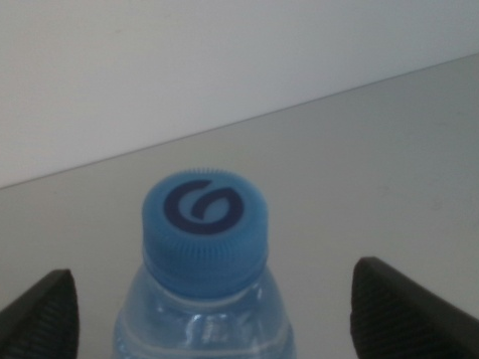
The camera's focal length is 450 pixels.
Q: whats the distance gripper tips -> the blue cap @ (205, 230)
[centimeters]
A: 21.6 cm
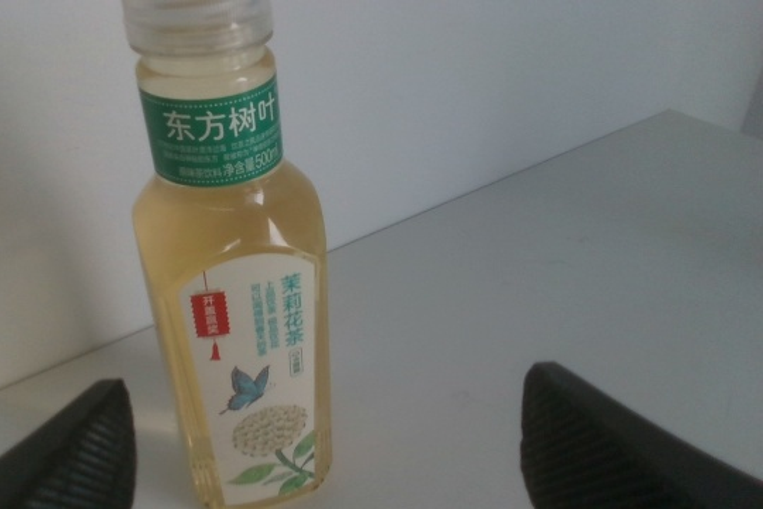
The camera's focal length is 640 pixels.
Q: whats the distance gripper tips -> the yellow tea bottle @ (229, 269)
[centimeters]
A: 9.0 cm
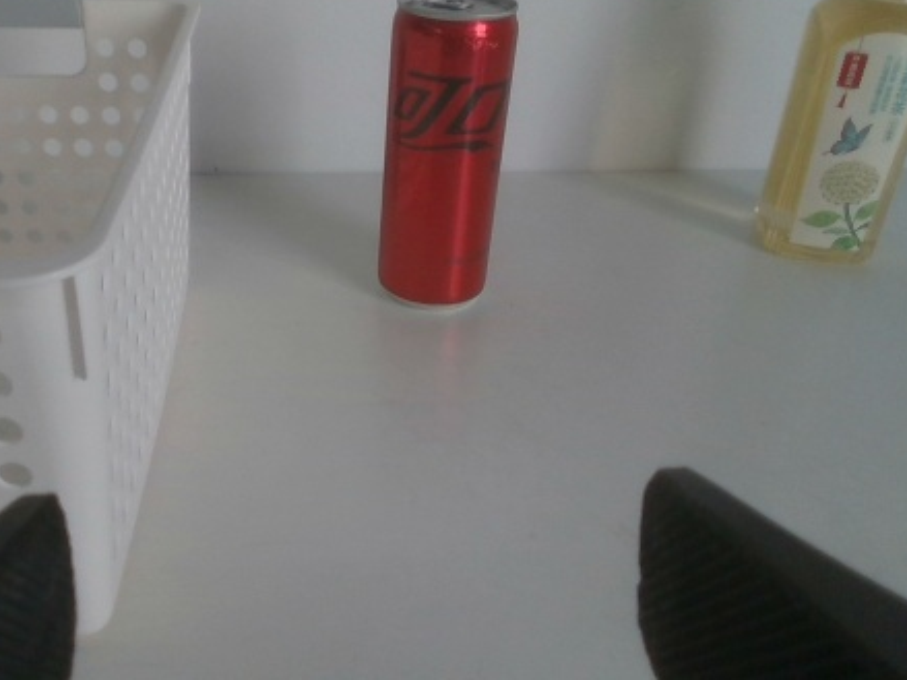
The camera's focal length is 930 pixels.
Q: whats the distance gripper tips -> the slim red soda can @ (449, 149)
[centimeters]
A: 31.7 cm
